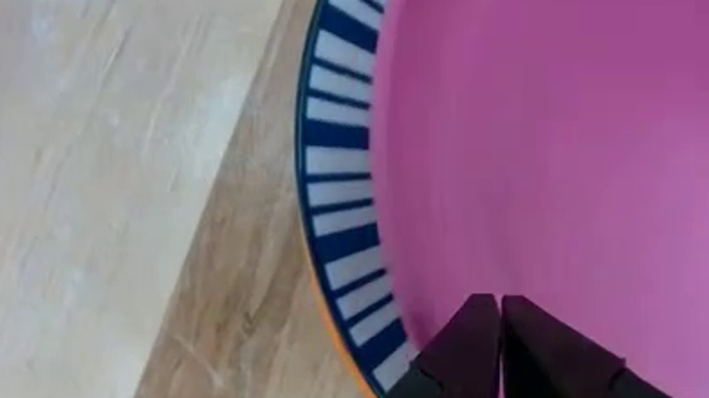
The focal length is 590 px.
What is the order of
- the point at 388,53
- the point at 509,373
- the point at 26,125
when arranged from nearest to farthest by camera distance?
the point at 509,373, the point at 388,53, the point at 26,125

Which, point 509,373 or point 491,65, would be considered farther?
point 491,65

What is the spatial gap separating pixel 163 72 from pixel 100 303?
64 mm

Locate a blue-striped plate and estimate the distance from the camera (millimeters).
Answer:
(340, 199), 136 millimeters

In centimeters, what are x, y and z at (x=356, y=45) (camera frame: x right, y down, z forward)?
(0.1, -3.6, 13.9)

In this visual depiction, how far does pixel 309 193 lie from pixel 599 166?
0.264 ft

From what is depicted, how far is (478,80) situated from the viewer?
5.86 inches

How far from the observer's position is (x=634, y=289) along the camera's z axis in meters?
0.15

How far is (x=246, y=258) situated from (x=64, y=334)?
51mm

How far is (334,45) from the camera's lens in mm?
138

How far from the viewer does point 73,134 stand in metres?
0.17

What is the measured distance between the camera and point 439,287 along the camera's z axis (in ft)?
0.47

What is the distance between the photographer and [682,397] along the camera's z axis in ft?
0.50

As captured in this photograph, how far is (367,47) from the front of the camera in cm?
13.9

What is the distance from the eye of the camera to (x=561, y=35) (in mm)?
152

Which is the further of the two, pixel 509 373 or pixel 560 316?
pixel 560 316

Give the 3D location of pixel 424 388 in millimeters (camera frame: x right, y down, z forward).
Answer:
(8, 22, 67)

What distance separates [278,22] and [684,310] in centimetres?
14.2
